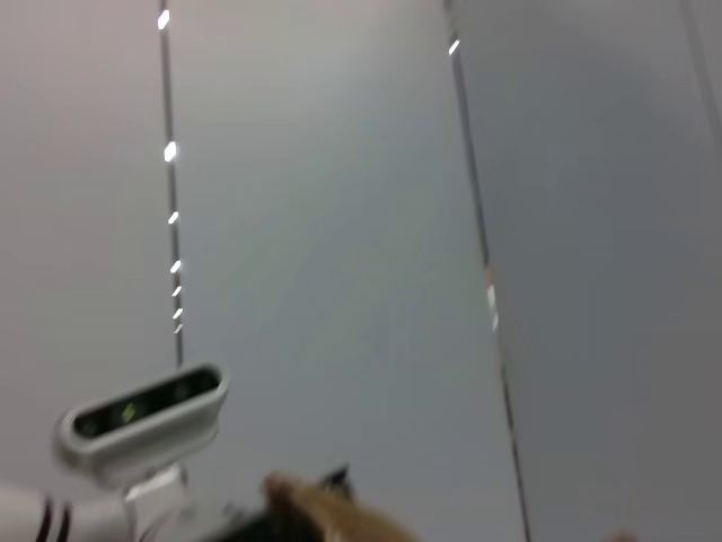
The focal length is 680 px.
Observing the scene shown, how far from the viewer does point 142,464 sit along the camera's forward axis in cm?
34.6

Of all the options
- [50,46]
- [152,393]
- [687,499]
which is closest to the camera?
[152,393]

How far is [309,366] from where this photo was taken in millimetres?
836

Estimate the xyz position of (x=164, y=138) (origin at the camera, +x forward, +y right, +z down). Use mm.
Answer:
(841, -250, -165)

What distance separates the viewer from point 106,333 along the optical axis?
77.1 cm

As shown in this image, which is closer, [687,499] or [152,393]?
[152,393]

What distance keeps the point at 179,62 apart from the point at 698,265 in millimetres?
646

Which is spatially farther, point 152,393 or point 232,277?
point 232,277

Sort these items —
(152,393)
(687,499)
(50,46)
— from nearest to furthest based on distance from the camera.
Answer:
(152,393), (687,499), (50,46)

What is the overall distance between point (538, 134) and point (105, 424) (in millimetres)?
657

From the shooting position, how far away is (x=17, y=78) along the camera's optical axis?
2.634 ft

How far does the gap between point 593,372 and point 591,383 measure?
1.4 cm

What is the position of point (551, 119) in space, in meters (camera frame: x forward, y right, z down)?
(0.818, 0.217, -0.183)

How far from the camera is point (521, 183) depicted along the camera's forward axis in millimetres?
875

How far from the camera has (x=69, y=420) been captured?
32.2 centimetres

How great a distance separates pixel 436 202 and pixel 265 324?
297 millimetres

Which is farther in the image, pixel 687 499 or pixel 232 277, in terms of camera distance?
pixel 232 277

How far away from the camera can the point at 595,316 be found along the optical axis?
753mm

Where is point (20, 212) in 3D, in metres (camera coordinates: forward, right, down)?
(0.771, -0.388, -0.067)

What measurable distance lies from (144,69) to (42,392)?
0.404 m

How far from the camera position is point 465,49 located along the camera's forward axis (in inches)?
39.36

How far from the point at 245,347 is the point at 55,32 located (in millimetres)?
443

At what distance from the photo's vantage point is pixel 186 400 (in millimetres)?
352
